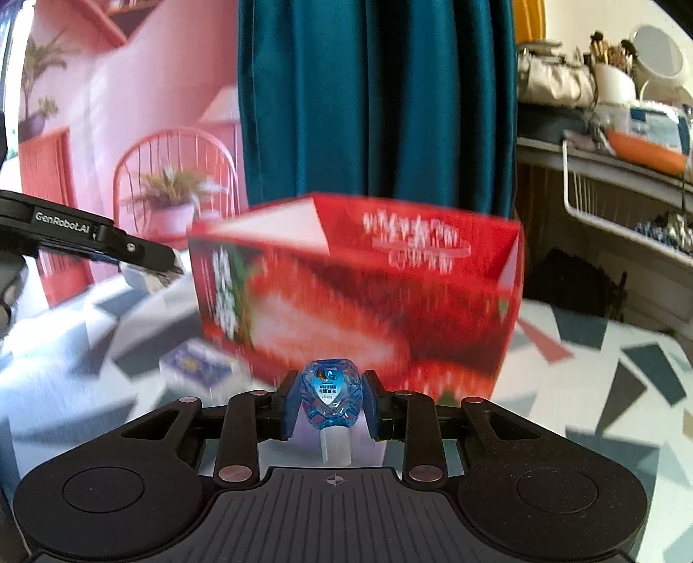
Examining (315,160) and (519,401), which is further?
(315,160)

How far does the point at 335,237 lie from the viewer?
473 millimetres

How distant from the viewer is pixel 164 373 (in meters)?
0.264

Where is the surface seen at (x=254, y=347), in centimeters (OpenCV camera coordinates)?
(-7.4, 4.3, 30.6)

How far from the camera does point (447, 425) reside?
0.082 metres

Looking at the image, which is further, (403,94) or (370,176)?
(370,176)

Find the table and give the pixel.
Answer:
[628,390]

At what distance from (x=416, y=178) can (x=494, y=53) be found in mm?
279

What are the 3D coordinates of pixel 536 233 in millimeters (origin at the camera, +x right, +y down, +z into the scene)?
(625, -211, 826)

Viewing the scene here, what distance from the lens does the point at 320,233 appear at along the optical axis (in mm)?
478

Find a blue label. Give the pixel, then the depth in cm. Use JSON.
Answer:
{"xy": [197, 368], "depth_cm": 26.6}

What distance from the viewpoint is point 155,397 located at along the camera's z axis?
0.264m

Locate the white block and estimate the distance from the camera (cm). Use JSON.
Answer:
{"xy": [145, 277], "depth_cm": 20.7}

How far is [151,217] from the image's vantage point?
88.8 centimetres

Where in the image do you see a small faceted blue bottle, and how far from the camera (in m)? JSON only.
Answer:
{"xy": [331, 396], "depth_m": 0.133}

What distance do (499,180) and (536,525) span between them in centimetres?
55.3

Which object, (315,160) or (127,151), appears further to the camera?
(127,151)

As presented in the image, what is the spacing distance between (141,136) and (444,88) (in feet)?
2.827

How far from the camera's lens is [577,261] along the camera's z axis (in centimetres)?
68.9

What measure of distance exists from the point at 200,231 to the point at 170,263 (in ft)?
0.314

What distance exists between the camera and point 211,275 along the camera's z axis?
30.5 cm
